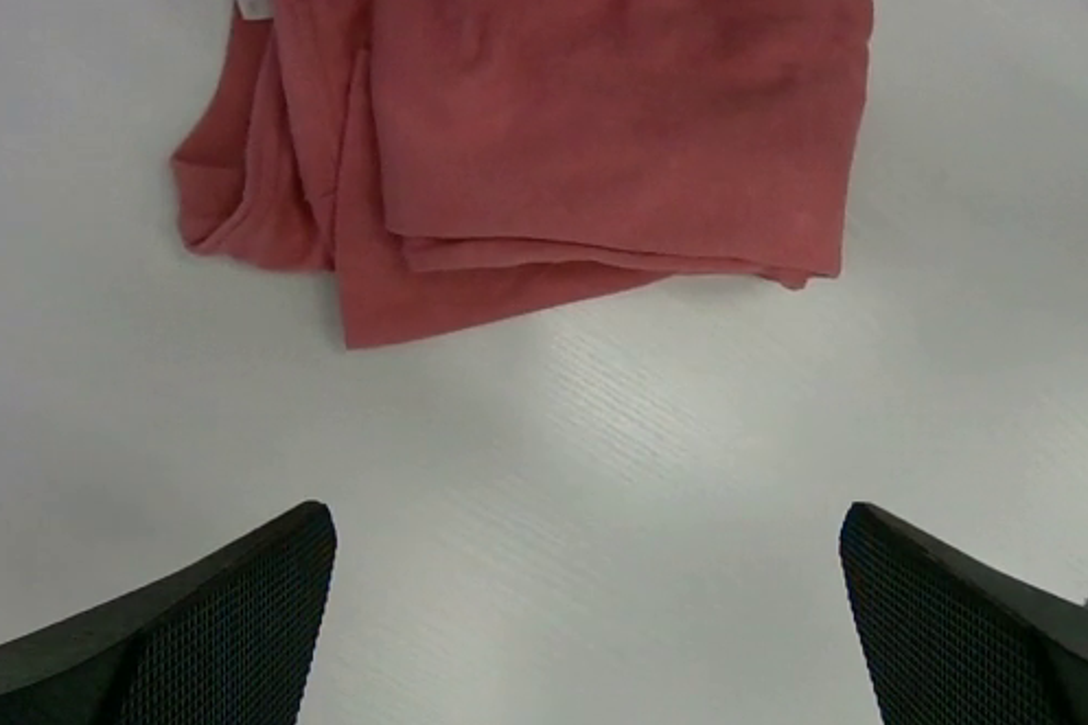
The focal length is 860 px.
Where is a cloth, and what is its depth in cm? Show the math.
Pixel: (511, 101)
Opposite edges: (204, 117), (859, 117)
Size in pixels = 859 - 204 = 655 px
Real size ~ 23.8 cm
Distance = focal length * real size / size in pixels = 860 * 23.8 / 655 = 31.2 cm
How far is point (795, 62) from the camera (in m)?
0.303
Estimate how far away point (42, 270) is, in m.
0.309
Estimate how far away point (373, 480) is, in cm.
34.6
